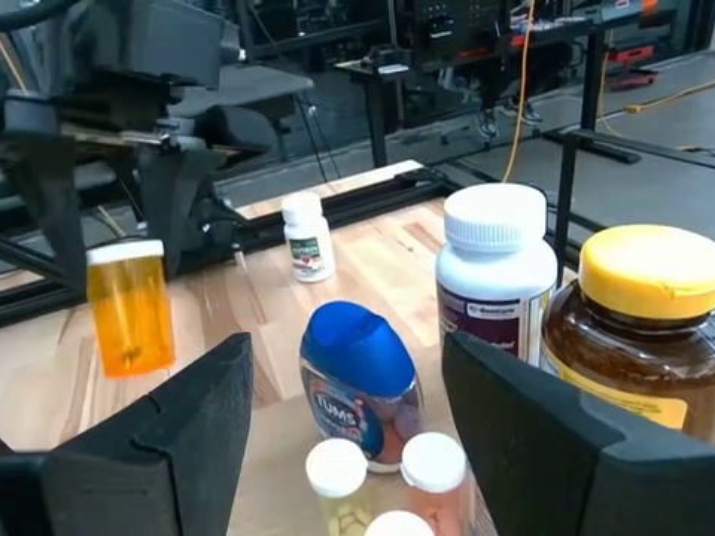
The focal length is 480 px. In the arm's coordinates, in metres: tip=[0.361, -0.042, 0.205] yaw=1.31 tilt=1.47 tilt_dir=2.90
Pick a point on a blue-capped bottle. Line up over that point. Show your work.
Blue-capped bottle: pixel (358, 372)
Going straight down, the gripper lands: below the picture
Error right in the picture ≈ -0.003 m
Error up in the picture ≈ 0.096 m
Picture right, in the arm's axes = (cos(yaw), sin(yaw)) = (cos(1.31), sin(1.31)) = (0.258, 0.966)
Picture up, in the arm's axes = (-sin(yaw), cos(yaw)) = (-0.966, 0.258)
Move = error right × picture right + error up × picture up = -0.003 × (0.258, 0.966) + 0.096 × (-0.966, 0.258) = (-0.094, 0.022) m
Goal = tip + move = (0.361, -0.042) + (-0.094, 0.022) = (0.267, -0.020) m
Distance to move = √((-0.094)² + 0.022²) = 0.097 m
Lined up already (within 0.02 m)? 0.097 ≥ 0.02, so no
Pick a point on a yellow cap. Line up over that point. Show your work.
Yellow cap: pixel (653, 268)
Going straight down, the gripper lands: below the picture
Error right in the picture ≈ 0.106 m
Error up in the picture ≈ 0.061 m
Picture right, in the arm's axes = (cos(yaw), sin(yaw)) = (cos(1.31), sin(1.31)) = (0.258, 0.966)
Picture up, in the arm's axes = (-sin(yaw), cos(yaw)) = (-0.966, 0.258)
Move = error right × picture right + error up × picture up = 0.106 × (0.258, 0.966) + 0.061 × (-0.966, 0.258) = (-0.032, 0.118) m
Goal = tip + move = (0.361, -0.042) + (-0.032, 0.118) = (0.329, 0.076) m
Distance to move = √((-0.032)² + 0.118²) = 0.122 m
Lined up already (within 0.02 m)? 0.122 ≥ 0.02, so no
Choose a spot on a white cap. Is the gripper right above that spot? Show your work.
White cap: pixel (495, 221)
Going straight down, the gripper lands: below the picture
Error right in the picture ≈ 0.075 m
Error up in the picture ≈ 0.133 m
Picture right, in the arm's axes = (cos(yaw), sin(yaw)) = (cos(1.31), sin(1.31)) = (0.258, 0.966)
Picture up, in the arm's axes = (-sin(yaw), cos(yaw)) = (-0.966, 0.258)
Move = error right × picture right + error up × picture up = 0.075 × (0.258, 0.966) + 0.133 × (-0.966, 0.258) = (-0.109, 0.107) m
Goal = tip + move = (0.361, -0.042) + (-0.109, 0.107) = (0.252, 0.065) m
Distance to move = √((-0.109)² + 0.107²) = 0.153 m
Lined up (within 0.02 m)? 0.153 ≥ 0.02, so no
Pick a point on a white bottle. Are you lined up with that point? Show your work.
White bottle: pixel (498, 267)
Going straight down, the gripper lands: below the picture
Error right in the picture ≈ 0.074 m
Error up in the picture ≈ 0.129 m
Picture right, in the arm's axes = (cos(yaw), sin(yaw)) = (cos(1.31), sin(1.31)) = (0.258, 0.966)
Picture up, in the arm's axes = (-sin(yaw), cos(yaw)) = (-0.966, 0.258)
Move = error right × picture right + error up × picture up = 0.074 × (0.258, 0.966) + 0.129 × (-0.966, 0.258) = (-0.106, 0.105) m
Goal = tip + move = (0.361, -0.042) + (-0.106, 0.105) = (0.255, 0.063) m
Distance to move = √((-0.106)² + 0.105²) = 0.149 m
Lined up (within 0.02 m)? 0.149 ≥ 0.02, so no
